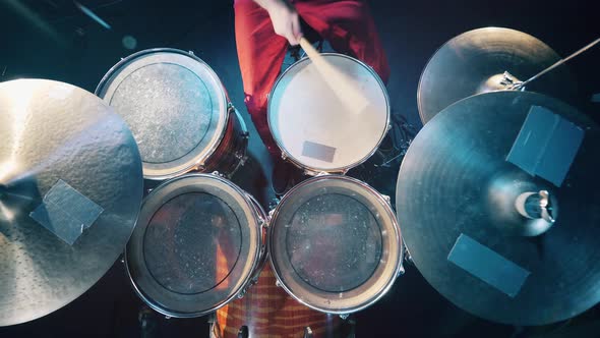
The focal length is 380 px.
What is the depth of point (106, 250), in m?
0.77
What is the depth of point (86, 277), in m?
0.76
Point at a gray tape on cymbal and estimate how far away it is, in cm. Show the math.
Location: (487, 266)
Edges: (454, 245), (522, 285)
Span in pixels = √((522 − 454)² + (285 − 245)²) = 79 px
Real span ≈ 15.9 cm
Depth = focal length × real span / span in pixels = 380 × 15.9 / 79 = 76.5 cm
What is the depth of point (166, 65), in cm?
106.0
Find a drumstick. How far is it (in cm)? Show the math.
Location: (337, 80)
Edges: (300, 38), (364, 110)
Span in pixels = √((364 − 300)² + (110 − 38)²) = 96 px
Real span ≈ 26.6 cm
Depth = focal length × real span / span in pixels = 380 × 26.6 / 96 = 105.3 cm
